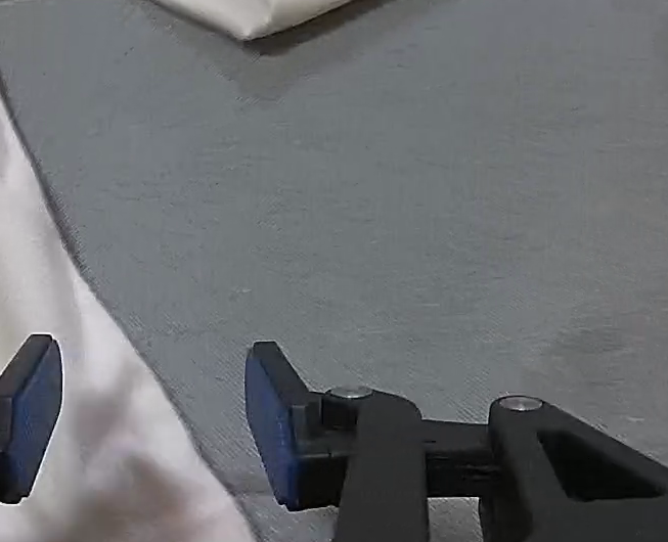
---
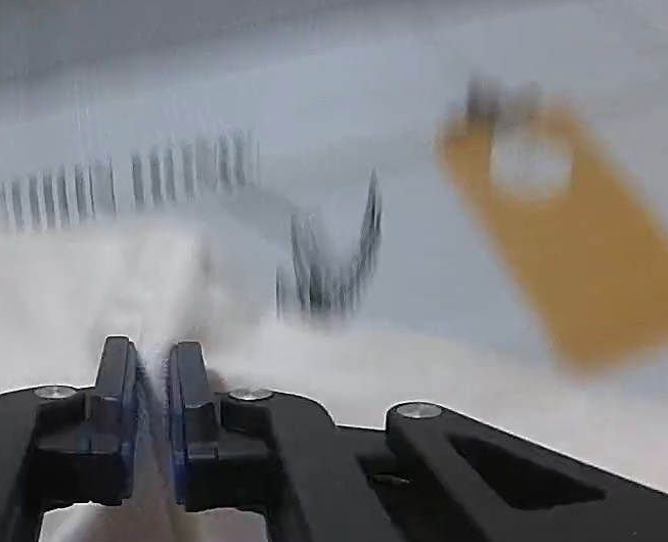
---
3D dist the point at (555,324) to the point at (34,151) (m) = 0.202
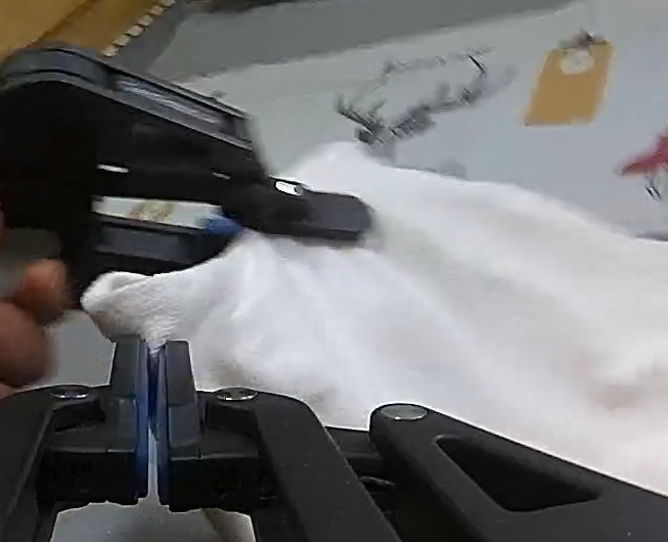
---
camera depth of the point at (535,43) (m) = 0.647
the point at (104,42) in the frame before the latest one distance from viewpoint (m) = 0.342
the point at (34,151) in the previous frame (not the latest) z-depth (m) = 0.282
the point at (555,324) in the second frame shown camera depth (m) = 0.218
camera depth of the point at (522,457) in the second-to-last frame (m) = 0.087
